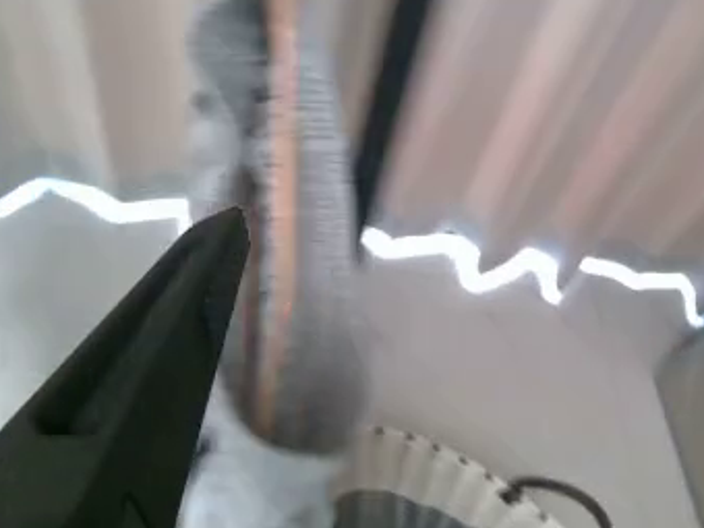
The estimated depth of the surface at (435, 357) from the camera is 143.6 cm.
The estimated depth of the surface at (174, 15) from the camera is 106.6 cm.
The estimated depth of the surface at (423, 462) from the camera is 84.3 cm.
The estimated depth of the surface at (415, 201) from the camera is 142.8 cm.
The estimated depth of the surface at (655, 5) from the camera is 97.8 cm.
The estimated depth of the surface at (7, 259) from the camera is 132.7 cm.
